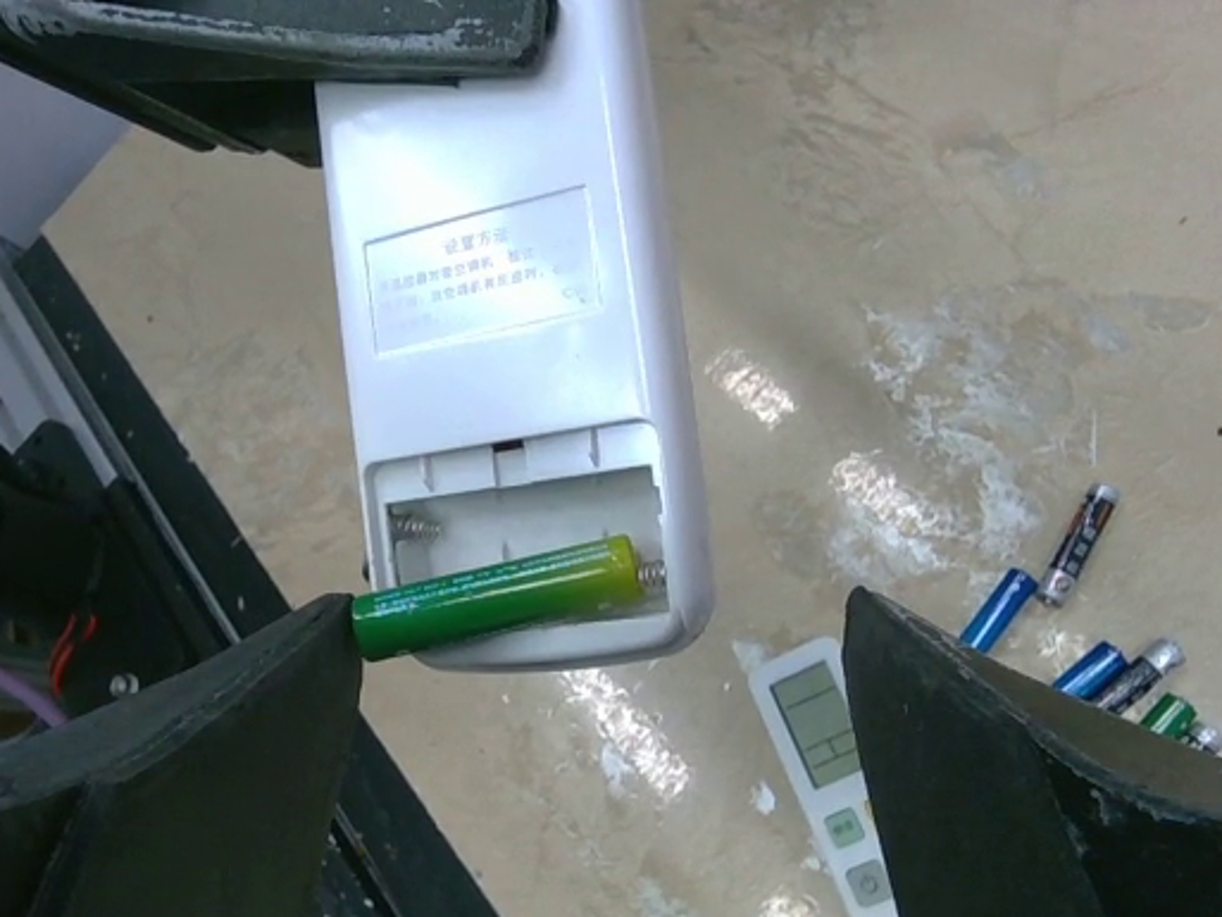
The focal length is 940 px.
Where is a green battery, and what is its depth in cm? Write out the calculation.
Position in the image: (575, 582)
Endpoints: (355, 635), (658, 563)
Apparent size = √((658 − 355)² + (635 − 563)²) = 311 px
Real size ≈ 4.6 cm
Distance = focal length × real size / apparent size = 940 × 4.6 / 311 = 13.9 cm
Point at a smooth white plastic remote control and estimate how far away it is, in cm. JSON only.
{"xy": [796, 689], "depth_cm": 31.8}
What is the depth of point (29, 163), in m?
0.613
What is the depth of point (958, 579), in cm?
32.5
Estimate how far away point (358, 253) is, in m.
0.146
